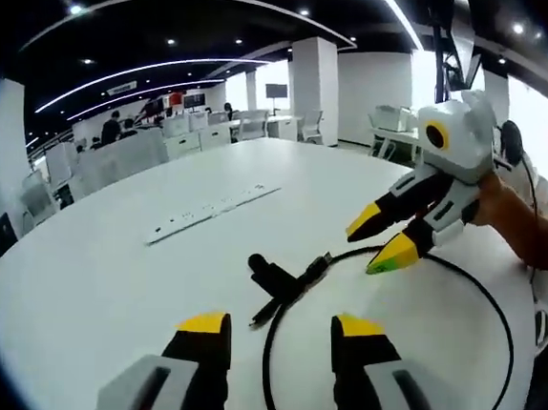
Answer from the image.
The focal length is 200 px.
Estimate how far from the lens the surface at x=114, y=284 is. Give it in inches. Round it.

I'd estimate 8 inches.

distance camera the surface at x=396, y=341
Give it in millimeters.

130 millimeters from the camera.

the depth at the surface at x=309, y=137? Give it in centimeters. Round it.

That's 339 centimeters.

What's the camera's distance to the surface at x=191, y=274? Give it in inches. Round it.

9 inches or so.

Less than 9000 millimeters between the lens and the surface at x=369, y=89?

Yes.

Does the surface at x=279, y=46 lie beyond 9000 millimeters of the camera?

No.

